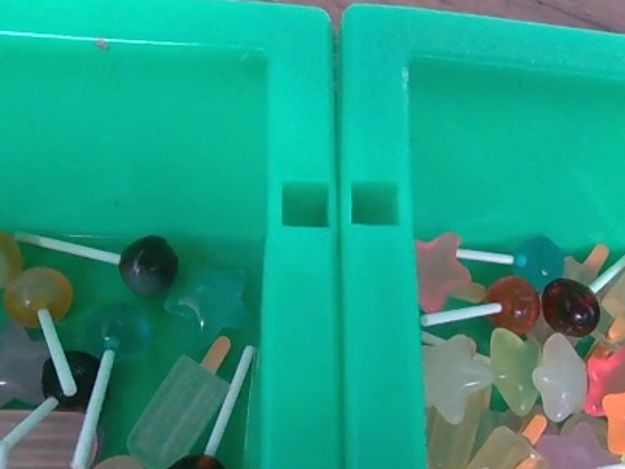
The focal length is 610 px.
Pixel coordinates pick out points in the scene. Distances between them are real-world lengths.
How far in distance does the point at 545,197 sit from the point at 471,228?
2.0cm

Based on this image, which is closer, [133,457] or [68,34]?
[68,34]

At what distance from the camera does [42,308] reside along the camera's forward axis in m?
0.146

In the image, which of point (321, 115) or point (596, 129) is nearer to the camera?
point (321, 115)

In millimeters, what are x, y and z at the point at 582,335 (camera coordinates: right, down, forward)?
(70, 26, 152)

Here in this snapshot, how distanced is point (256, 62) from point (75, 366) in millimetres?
83

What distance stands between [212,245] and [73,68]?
6.3 centimetres

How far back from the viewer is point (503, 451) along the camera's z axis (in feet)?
0.462

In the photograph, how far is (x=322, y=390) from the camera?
0.263 feet

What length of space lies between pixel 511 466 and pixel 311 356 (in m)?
0.084

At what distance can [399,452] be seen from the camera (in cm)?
7.7

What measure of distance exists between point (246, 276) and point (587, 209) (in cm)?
8.8

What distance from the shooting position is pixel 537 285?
0.159 m

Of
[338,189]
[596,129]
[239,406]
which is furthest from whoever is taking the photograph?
[239,406]

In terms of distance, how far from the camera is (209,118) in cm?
12.1

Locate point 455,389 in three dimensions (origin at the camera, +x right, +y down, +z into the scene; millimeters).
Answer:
(34, 37, 141)

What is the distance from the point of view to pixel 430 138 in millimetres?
127

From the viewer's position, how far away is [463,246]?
16.4 centimetres

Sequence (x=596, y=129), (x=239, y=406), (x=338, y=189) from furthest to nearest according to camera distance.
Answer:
(x=239, y=406)
(x=596, y=129)
(x=338, y=189)

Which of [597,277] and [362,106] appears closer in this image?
[362,106]

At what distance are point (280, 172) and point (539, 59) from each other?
2.12 inches

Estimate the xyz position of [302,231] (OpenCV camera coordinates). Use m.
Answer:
(-0.001, 0.000, 0.091)

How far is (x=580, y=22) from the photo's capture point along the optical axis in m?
0.218
